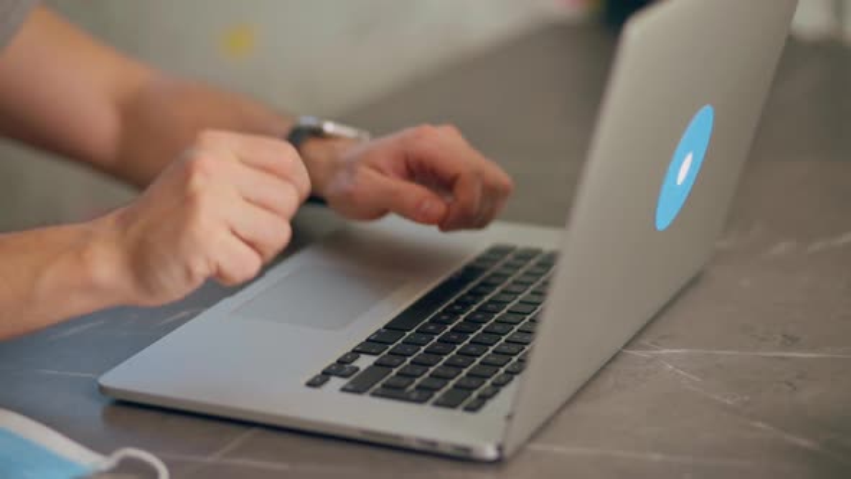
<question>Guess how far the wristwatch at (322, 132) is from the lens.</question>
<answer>138 centimeters</answer>
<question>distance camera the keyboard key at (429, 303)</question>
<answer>114 centimeters</answer>
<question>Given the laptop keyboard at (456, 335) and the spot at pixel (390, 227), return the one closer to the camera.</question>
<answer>the laptop keyboard at (456, 335)</answer>
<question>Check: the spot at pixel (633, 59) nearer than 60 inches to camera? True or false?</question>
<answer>true</answer>
